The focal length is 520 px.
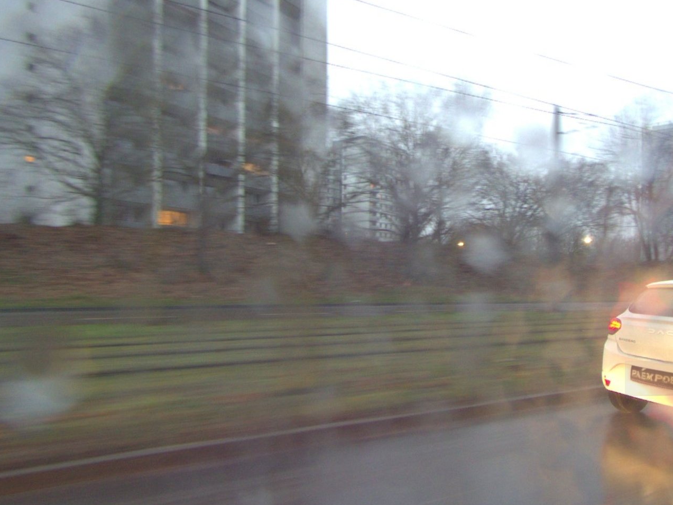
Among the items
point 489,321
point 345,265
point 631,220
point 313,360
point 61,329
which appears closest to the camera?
point 313,360

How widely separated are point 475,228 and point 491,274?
672 cm

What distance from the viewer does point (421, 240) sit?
37290 millimetres

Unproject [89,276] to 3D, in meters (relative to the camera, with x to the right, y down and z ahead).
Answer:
(-10.43, 1.01, 22.92)

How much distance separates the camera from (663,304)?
4.21 m

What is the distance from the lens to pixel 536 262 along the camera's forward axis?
38.3 m

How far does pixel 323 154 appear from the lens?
571 cm

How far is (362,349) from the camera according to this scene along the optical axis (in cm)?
888

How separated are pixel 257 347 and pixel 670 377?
652cm

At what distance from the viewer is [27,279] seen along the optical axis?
21.8 m

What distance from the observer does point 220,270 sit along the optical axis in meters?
25.5

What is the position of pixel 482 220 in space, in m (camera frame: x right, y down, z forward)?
(12.01, -2.53, 41.91)

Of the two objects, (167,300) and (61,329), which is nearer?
(61,329)

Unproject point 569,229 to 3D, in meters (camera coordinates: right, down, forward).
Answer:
(17.24, -1.63, 37.41)

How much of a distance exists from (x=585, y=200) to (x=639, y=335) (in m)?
36.4

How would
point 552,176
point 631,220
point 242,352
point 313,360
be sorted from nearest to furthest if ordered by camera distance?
point 313,360 → point 242,352 → point 552,176 → point 631,220

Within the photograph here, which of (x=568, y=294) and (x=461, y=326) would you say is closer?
(x=461, y=326)

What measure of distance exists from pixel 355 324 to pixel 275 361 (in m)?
5.79

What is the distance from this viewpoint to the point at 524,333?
11.5 m

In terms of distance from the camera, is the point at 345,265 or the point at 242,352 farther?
the point at 345,265

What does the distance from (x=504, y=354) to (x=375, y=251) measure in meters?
24.3

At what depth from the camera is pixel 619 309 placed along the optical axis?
4506 mm

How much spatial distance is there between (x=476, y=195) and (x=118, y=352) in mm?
27640
